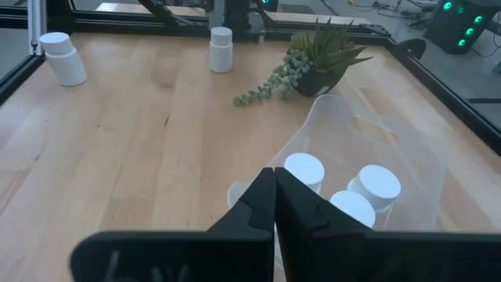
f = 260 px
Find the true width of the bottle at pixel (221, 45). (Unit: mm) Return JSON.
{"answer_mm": 38}
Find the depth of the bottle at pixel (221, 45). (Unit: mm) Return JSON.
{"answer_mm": 432}
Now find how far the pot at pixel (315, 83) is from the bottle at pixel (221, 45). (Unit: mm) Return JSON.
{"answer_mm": 170}
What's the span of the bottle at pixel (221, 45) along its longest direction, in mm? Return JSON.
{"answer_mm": 76}
